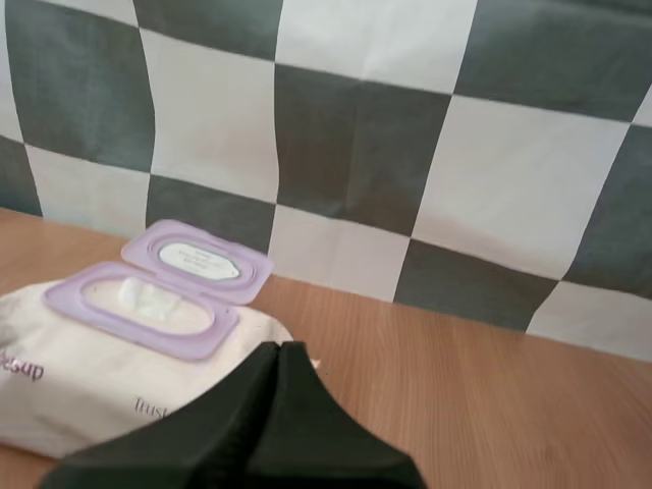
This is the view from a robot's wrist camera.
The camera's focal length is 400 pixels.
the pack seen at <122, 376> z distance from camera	0.217 metres
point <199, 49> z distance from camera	0.374 metres
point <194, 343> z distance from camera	0.236 metres
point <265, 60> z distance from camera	0.354 metres
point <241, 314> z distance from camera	0.273 metres
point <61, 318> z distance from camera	0.237 metres
